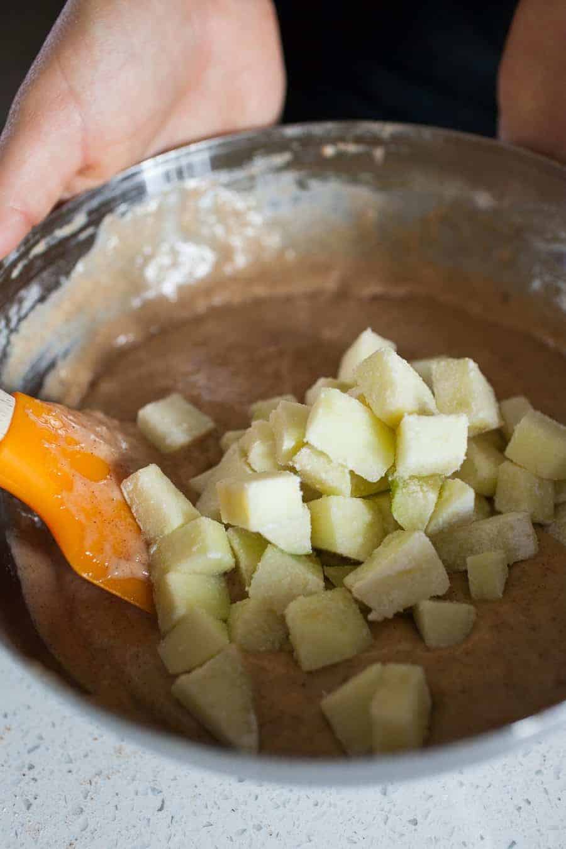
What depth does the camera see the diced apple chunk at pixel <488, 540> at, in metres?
0.344 metres
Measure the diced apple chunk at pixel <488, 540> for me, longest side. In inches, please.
1.1 inches
